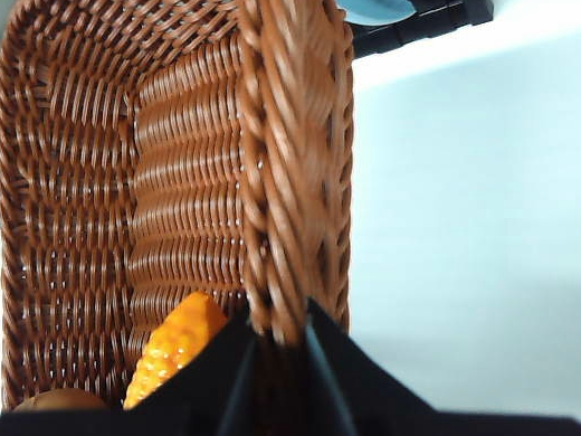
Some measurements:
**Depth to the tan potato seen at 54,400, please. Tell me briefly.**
The camera is separated from the tan potato seen at 54,400 by 21.8cm.

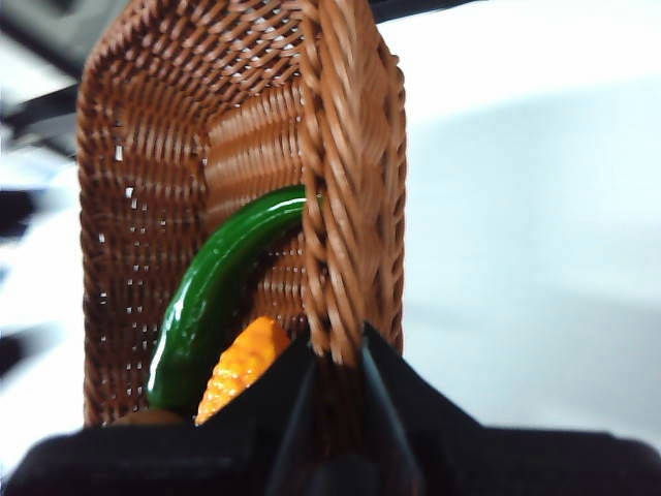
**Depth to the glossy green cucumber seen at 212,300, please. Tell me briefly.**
The camera is separated from the glossy green cucumber seen at 212,300 by 20.9cm.

